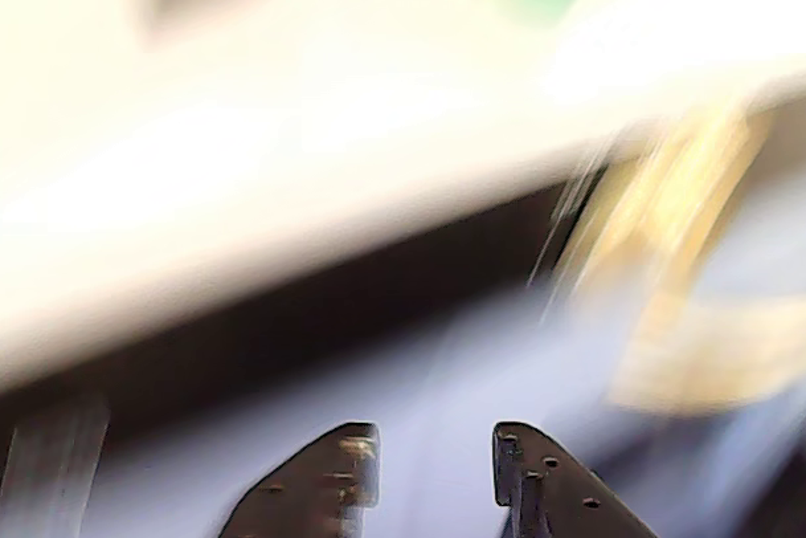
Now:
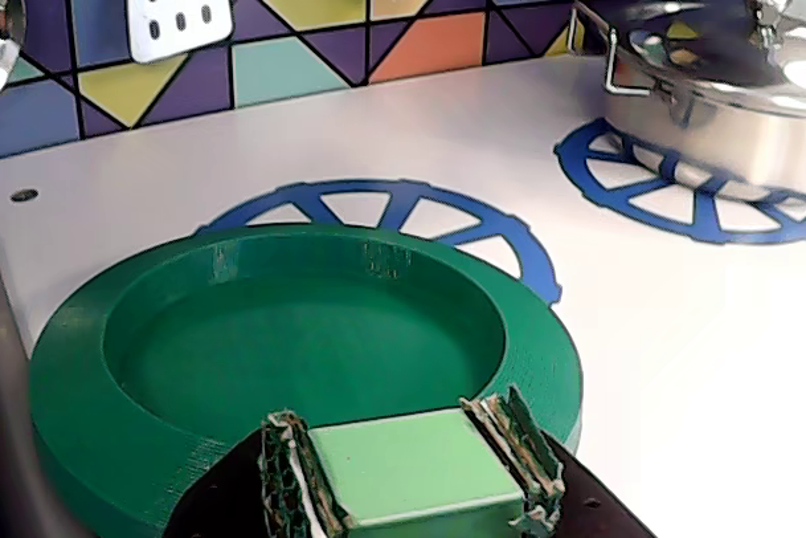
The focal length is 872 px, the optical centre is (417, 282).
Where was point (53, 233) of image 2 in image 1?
out of view
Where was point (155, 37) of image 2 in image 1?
out of view
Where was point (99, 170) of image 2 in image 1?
out of view
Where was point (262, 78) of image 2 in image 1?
out of view
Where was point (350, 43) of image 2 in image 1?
out of view
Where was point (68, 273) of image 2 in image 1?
out of view
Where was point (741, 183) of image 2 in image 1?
out of view
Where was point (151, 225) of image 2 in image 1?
out of view
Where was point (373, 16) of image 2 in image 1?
out of view
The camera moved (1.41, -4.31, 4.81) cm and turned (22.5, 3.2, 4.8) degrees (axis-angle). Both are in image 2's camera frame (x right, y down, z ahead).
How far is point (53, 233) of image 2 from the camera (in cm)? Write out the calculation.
Match in image 1: out of view, so can't triangulate
Depth by eye ~ 24.9 cm
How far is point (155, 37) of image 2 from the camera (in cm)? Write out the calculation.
Match in image 1: out of view, so can't triangulate
Depth by eye ~ 28.0 cm
